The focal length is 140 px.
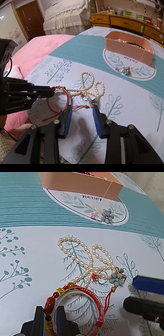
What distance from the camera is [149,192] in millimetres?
584

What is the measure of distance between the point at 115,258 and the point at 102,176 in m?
0.26

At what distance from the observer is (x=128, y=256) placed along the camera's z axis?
0.23 metres

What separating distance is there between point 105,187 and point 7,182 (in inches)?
8.17

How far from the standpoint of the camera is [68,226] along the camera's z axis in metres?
0.21

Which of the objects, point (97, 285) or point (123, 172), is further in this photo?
point (123, 172)

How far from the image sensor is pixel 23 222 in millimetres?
181

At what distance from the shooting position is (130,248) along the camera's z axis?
0.789 ft

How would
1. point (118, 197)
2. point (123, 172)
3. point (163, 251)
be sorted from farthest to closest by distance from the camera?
point (123, 172) > point (118, 197) > point (163, 251)

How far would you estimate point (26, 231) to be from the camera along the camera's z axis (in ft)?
0.57

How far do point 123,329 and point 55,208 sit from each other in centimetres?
20.5

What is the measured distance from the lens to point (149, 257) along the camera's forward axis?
254 mm

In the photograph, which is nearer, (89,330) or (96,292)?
(89,330)

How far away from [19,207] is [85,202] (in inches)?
5.10

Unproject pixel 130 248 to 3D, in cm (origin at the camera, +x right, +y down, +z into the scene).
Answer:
(8.7, -1.2, 24.1)

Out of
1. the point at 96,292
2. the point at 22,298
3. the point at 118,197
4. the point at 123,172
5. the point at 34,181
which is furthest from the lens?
the point at 123,172

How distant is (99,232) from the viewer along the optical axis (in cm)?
22.7

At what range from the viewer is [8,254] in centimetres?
14.5

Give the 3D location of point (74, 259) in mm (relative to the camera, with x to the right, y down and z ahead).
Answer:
(-9, 6, 174)

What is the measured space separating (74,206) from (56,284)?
0.15 metres

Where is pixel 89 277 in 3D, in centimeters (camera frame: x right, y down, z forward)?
(0.9, 2.8, 16.9)

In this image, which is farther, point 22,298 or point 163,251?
point 163,251

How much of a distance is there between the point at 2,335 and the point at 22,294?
0.153 feet
